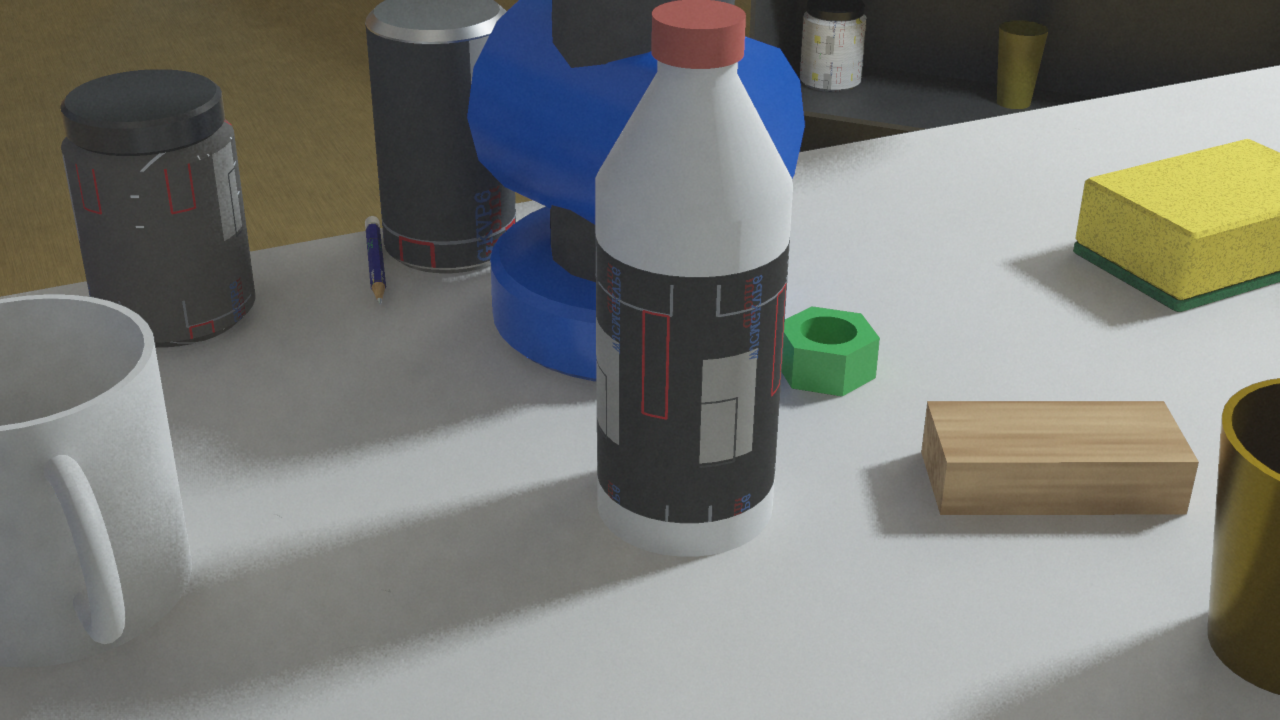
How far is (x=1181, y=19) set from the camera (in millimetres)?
2089

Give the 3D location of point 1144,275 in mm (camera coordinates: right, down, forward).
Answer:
(240, -40, 742)

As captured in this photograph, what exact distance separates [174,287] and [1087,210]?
433 mm

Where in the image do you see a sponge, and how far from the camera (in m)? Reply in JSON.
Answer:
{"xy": [1187, 224], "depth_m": 0.719}

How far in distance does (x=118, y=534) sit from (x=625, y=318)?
7.09 inches

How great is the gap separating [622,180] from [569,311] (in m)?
0.15

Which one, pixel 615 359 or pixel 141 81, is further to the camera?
pixel 141 81

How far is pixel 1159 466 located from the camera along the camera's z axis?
1.907 feet

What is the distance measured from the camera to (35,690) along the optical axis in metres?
0.51

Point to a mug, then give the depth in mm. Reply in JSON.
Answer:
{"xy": [63, 470], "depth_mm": 470}

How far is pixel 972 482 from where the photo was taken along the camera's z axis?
1.915ft

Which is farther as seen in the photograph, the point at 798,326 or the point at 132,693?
the point at 798,326

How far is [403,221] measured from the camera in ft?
2.45

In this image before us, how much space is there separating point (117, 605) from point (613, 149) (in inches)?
8.42

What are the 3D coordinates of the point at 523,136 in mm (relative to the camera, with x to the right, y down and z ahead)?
(-49, -94, 654)

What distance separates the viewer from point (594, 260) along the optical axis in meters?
0.67

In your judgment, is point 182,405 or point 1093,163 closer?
point 182,405

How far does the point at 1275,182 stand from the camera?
76.1 cm

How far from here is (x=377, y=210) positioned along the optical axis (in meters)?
2.45
